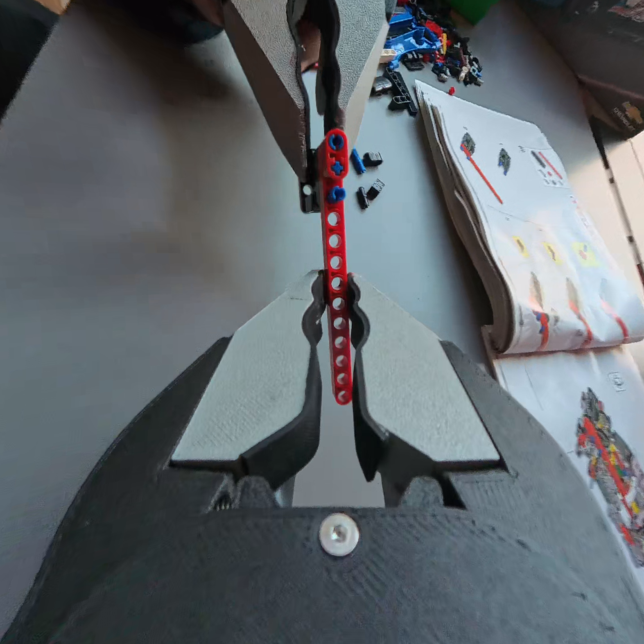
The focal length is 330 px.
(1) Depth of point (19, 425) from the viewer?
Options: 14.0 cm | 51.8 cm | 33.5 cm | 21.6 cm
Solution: 14.0 cm
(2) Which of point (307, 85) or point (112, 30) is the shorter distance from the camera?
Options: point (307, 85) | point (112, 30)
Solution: point (112, 30)
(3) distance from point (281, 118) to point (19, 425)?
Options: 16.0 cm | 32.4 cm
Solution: 16.0 cm
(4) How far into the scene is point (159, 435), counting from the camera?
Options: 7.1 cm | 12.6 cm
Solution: 7.1 cm
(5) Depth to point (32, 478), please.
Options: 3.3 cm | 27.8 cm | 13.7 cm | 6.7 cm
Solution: 13.7 cm
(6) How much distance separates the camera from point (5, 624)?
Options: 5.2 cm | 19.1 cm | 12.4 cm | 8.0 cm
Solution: 12.4 cm
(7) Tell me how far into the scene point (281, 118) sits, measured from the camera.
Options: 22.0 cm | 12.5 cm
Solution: 12.5 cm
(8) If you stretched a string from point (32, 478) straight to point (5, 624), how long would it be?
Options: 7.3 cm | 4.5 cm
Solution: 4.5 cm
